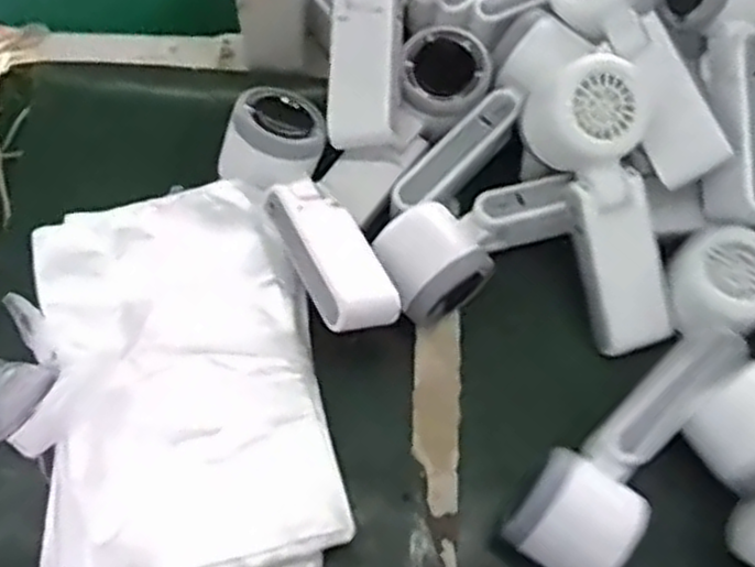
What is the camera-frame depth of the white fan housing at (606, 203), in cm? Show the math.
Opposite edges: (566, 63), (666, 339)
True size across the line of sight ≈ 17.1 cm
Size in pixels = √((666 - 566)² + (339 - 63)²) = 294 px
Focal length ≈ 820 px
Depth = focal length × true size / size in pixels = 820 × 17.1 / 294 = 47.7 cm
